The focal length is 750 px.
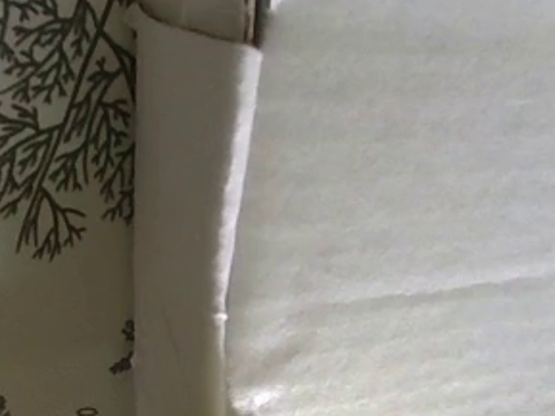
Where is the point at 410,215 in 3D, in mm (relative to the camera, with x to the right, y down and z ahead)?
(16, 1, 95)

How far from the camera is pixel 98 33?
80 millimetres

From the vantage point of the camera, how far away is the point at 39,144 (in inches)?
3.13

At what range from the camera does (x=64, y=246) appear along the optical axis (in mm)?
86

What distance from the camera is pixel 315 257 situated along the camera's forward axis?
8.9 cm

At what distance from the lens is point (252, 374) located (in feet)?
0.292

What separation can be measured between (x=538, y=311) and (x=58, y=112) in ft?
0.258

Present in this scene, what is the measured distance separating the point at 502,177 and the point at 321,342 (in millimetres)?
33

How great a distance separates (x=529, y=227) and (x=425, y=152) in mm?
26

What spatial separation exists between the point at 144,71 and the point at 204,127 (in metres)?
0.012

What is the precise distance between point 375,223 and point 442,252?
0.045ft

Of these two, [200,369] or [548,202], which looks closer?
[200,369]

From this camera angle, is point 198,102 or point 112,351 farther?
point 112,351

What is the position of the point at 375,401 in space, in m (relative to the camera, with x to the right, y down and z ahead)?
(0.013, 0.027, 0.103)

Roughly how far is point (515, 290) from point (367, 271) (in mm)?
30

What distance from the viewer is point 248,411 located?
0.091 m

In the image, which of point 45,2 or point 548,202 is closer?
point 45,2

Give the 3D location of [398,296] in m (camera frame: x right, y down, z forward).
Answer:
(0.016, 0.012, 0.099)

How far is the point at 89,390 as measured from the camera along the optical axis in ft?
0.315

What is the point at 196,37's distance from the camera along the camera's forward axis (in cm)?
7.2

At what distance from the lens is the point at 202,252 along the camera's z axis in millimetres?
78
